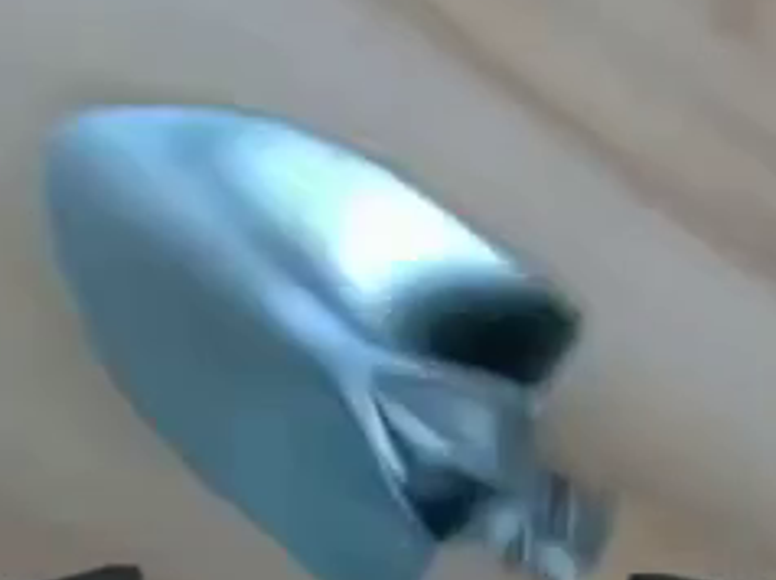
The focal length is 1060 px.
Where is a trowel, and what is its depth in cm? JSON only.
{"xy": [288, 347], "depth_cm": 12.9}
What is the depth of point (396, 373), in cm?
13.1
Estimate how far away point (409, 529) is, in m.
0.139
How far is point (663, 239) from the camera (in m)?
0.132
